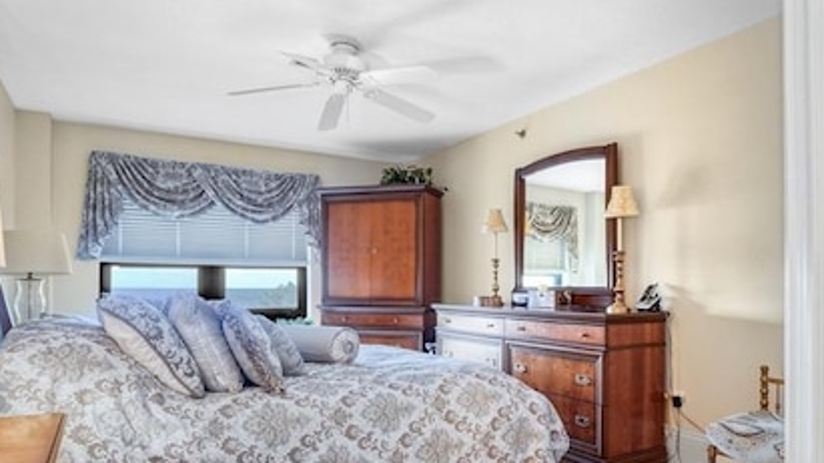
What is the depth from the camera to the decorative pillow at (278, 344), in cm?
250.2
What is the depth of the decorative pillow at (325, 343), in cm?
280.5
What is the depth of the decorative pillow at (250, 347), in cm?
219.5
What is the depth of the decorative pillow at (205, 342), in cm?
212.3
